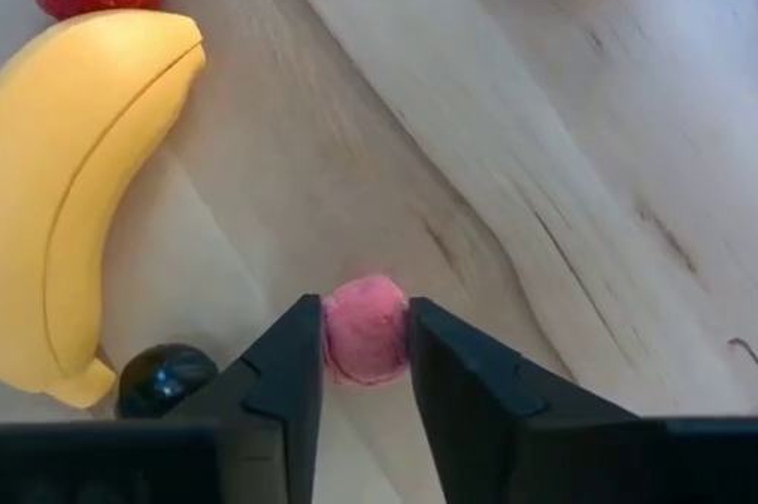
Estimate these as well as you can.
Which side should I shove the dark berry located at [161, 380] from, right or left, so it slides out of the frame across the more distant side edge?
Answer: left
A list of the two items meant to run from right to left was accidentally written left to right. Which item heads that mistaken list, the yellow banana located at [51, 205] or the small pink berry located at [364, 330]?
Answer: the yellow banana
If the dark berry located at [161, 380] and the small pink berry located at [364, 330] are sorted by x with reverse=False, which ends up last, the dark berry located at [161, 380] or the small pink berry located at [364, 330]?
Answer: the small pink berry
